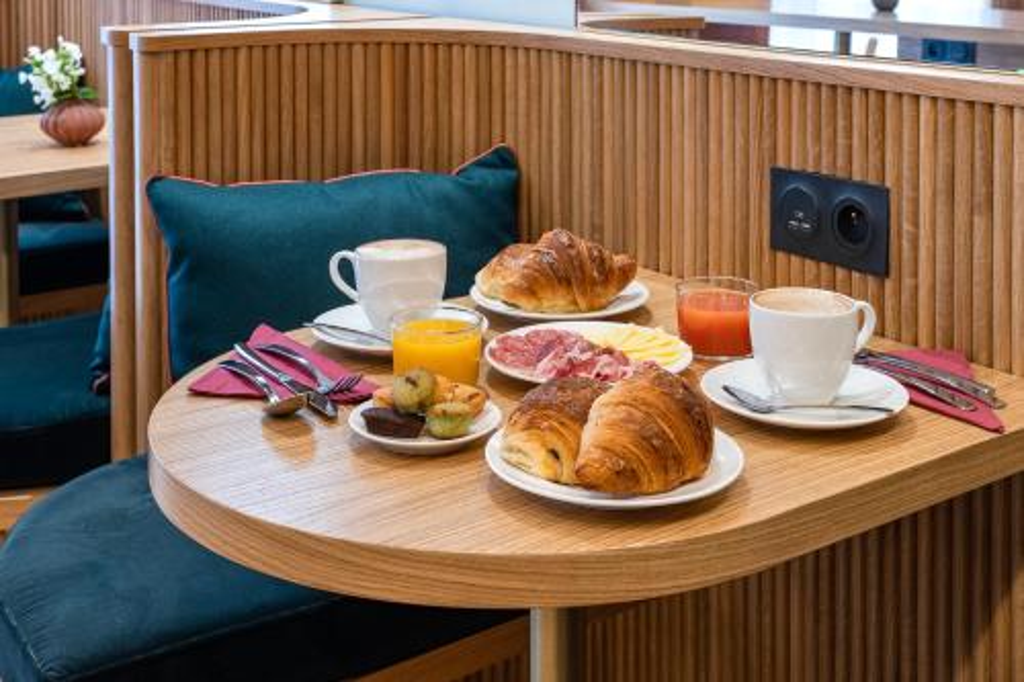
**Question:** Which would be longer on a tape measure, the teal throw pillow or the plate of croissants at (615, 443)?
**Answer:** The teal throw pillow is larger.

**Question:** please estimate depth for the red napkin at (248, 390)
**Answer:** I'd estimate 2.04 metres.

**Question:** What's the physical length of the metal cutlery at (775, 406)?
**Answer:** Roughly 0.15 metres.

**Question:** Can you tell me whether the metal cutlery at (775, 406) or the teal throw pillow is closer to the camera?
**Answer:** Pretty sure it's the metal cutlery.

